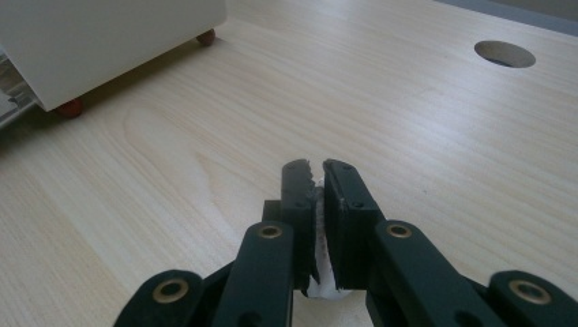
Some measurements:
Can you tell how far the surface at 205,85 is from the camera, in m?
0.222 m.
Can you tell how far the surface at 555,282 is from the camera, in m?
0.129 m.
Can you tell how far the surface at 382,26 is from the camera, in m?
0.294 m.
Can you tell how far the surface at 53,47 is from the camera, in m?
0.159 m.
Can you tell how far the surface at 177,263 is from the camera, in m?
0.132 m.
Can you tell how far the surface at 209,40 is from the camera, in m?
0.257 m.
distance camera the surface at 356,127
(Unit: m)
0.194 m.
